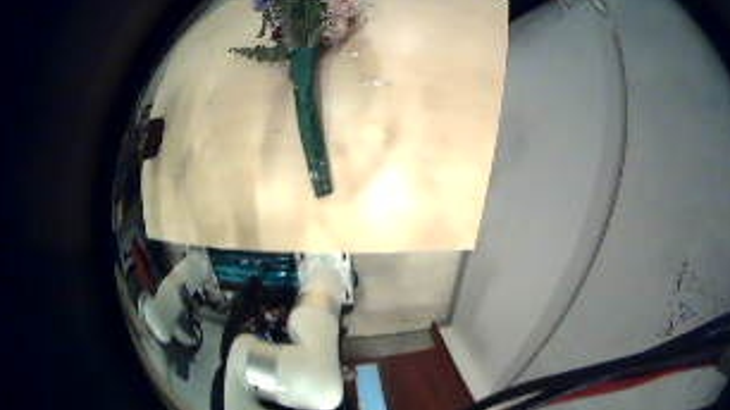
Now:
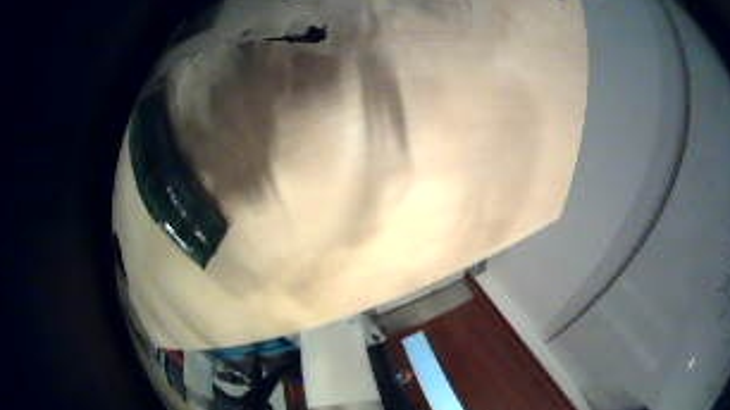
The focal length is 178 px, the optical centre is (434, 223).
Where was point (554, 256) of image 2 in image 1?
[507, 313]
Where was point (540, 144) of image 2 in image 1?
[451, 203]
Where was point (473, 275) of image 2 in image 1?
[439, 326]
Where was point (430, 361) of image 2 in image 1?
[377, 393]
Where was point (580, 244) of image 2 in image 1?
[528, 302]
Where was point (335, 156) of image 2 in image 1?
[376, 188]
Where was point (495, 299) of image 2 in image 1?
[454, 354]
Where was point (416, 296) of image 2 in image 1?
[380, 332]
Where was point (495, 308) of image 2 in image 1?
[451, 362]
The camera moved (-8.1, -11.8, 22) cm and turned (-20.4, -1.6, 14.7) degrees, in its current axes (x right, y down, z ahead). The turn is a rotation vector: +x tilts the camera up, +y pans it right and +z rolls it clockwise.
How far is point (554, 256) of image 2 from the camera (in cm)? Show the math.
In image 1: (507, 313)
Lens distortion: too large to triangulate
Estimated depth ≈ 79.1 cm
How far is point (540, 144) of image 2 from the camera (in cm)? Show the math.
In image 1: (451, 203)
Lens distortion: too large to triangulate
Estimated depth ≈ 14.5 cm
